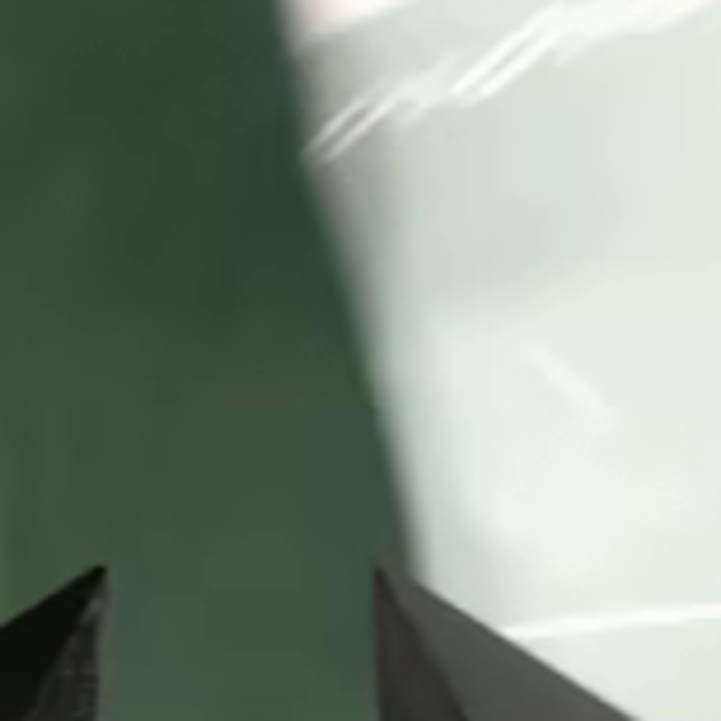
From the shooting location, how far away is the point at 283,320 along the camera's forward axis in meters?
0.26

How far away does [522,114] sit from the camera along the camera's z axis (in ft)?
0.74

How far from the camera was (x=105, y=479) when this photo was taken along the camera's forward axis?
29.6 cm

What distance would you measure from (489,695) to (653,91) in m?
0.13

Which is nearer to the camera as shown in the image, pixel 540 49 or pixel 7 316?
pixel 540 49

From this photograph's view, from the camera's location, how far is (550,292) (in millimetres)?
233

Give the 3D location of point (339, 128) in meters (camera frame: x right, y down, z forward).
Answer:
(-0.005, -0.052, 0.243)

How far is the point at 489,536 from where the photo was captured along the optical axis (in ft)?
0.82

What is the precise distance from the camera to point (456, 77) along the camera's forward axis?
0.23m

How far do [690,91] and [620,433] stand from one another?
69mm

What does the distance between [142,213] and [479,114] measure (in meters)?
0.09

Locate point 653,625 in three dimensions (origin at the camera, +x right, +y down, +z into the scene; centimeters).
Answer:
(6.2, 5.7, 23.9)

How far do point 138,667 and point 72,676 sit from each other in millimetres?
154

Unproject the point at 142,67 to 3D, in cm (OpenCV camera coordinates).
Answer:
(-5.3, -7.2, 26.1)

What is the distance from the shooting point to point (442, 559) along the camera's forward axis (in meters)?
0.26

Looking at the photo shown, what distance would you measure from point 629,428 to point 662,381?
0.01 metres

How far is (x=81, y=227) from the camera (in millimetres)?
279

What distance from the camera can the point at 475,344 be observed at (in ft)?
0.79

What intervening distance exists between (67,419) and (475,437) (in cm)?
11.9
